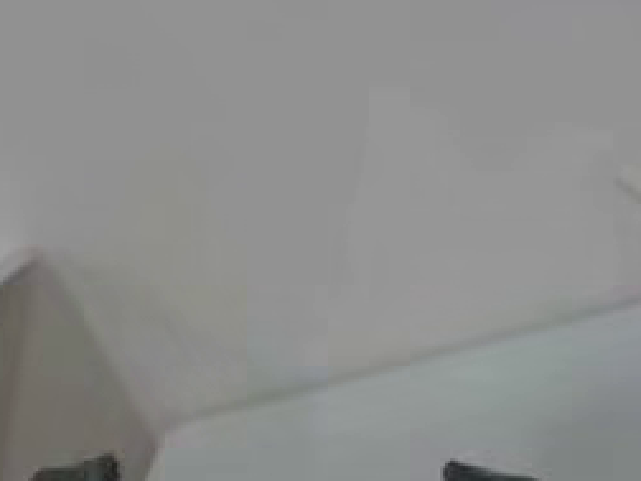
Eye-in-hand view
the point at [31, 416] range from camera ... 79.0 cm
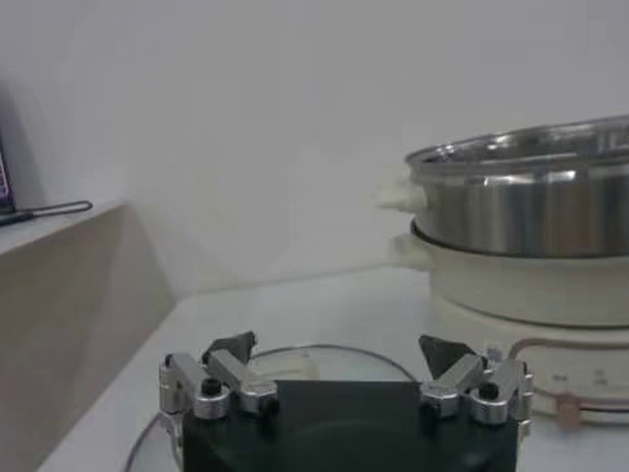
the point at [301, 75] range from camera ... 70.0 cm
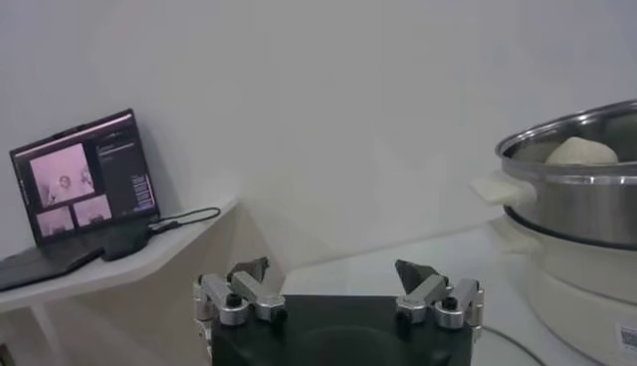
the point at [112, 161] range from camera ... 75.5 cm
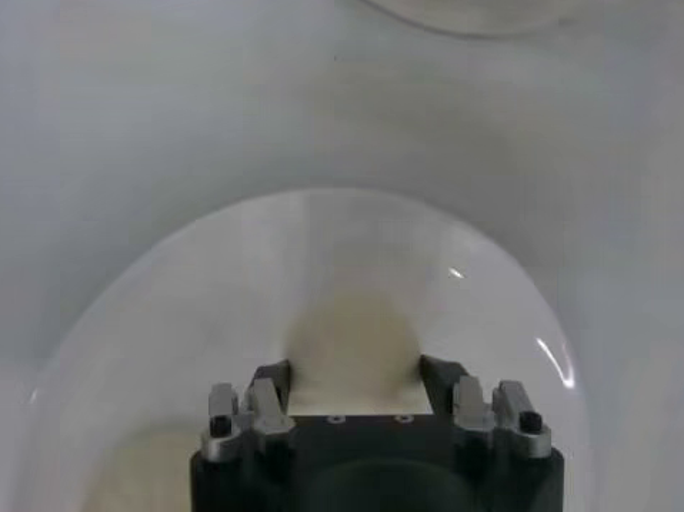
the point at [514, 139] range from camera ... 29.8 cm
